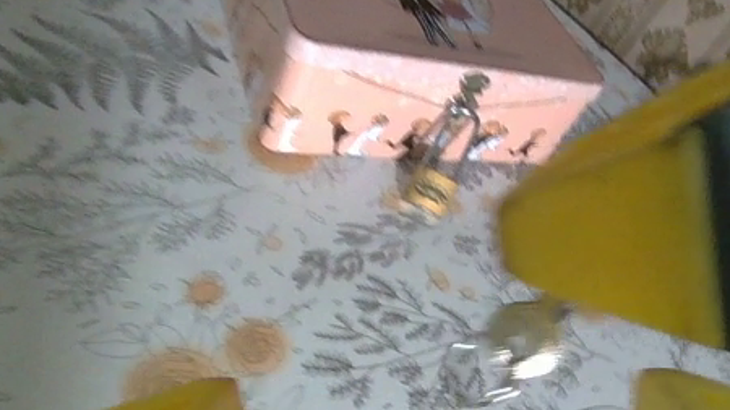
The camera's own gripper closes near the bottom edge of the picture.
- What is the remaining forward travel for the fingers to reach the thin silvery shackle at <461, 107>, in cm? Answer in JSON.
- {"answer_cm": 32.4}
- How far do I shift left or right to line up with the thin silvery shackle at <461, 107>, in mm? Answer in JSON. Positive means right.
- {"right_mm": 19}
